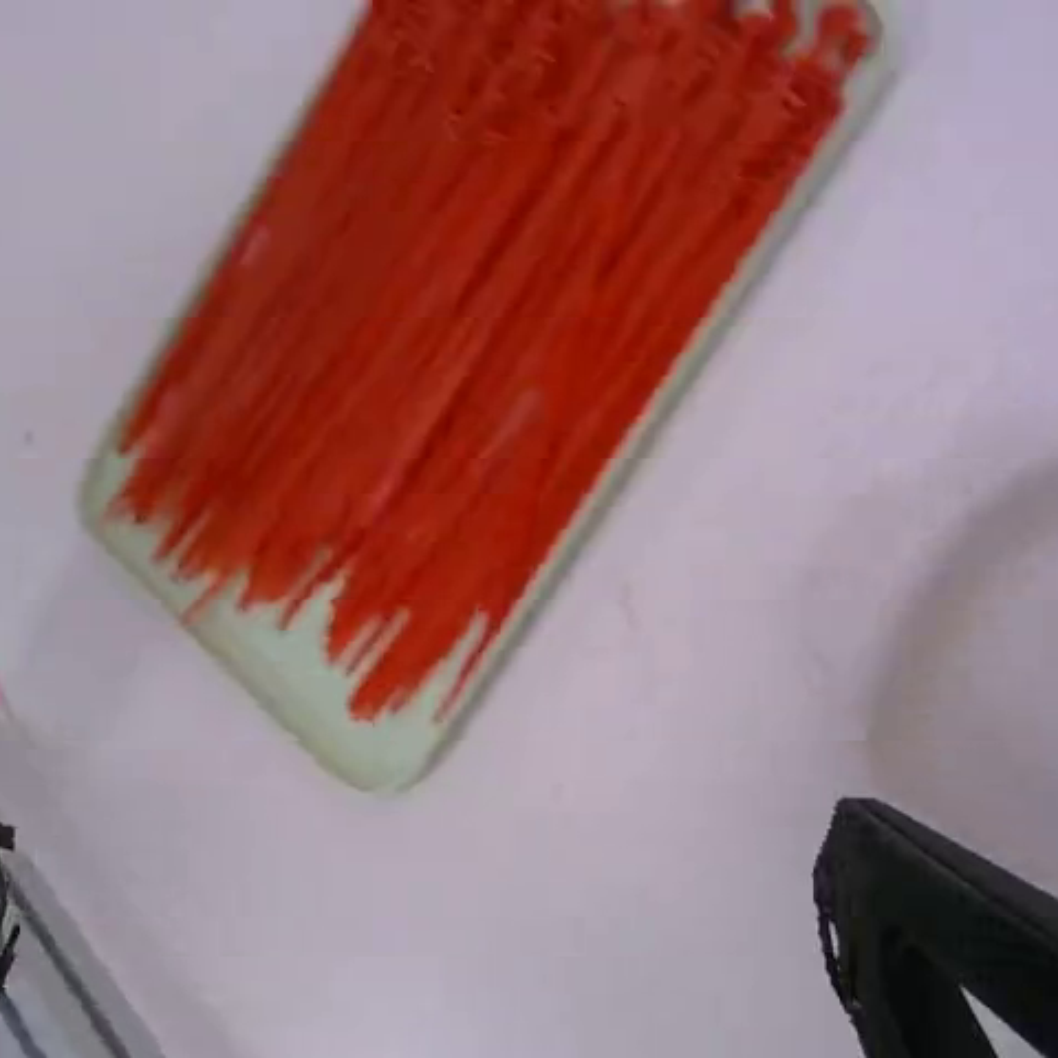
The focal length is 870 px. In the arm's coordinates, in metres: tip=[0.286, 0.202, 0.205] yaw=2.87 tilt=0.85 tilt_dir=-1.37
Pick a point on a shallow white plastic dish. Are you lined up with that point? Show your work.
Shallow white plastic dish: pixel (283, 666)
Where the gripper would land if it went straight down: (745, 806)
Error right in the picture ≈ -0.196 m
Error up in the picture ≈ 0.063 m
Picture right, in the arm's axes = (cos(yaw), sin(yaw)) = (cos(2.87), sin(2.87)) = (-0.963, 0.268)
Picture up, in the arm's axes = (-sin(yaw), cos(yaw)) = (-0.268, -0.963)
Move = error right × picture right + error up × picture up = -0.196 × (-0.963, 0.268) + 0.063 × (-0.268, -0.963) = (0.172, -0.113) m
New position = tip + move = (0.286, 0.202) + (0.172, -0.113) = (0.458, 0.089) m
Distance to move = √(0.172² + (-0.113)²) = 0.206 m
Lined up (within 0.02 m)? 0.206 ≥ 0.02, so no
